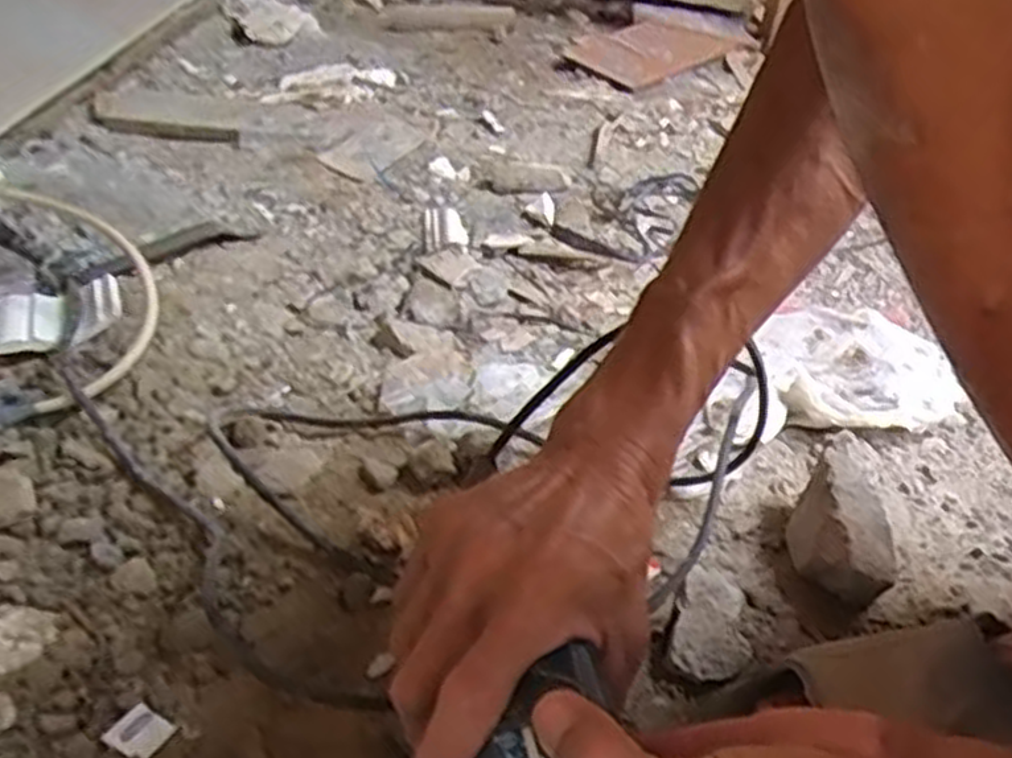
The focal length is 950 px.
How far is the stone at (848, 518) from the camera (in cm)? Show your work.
Opposite edges: (842, 447), (842, 605)
Actual size ≈ 9.1 cm
Size in the image = 605 − 447 = 158 px
Distance from the camera = focal length × actual size / size in the image = 950 × 9.1 / 158 = 54.7 cm
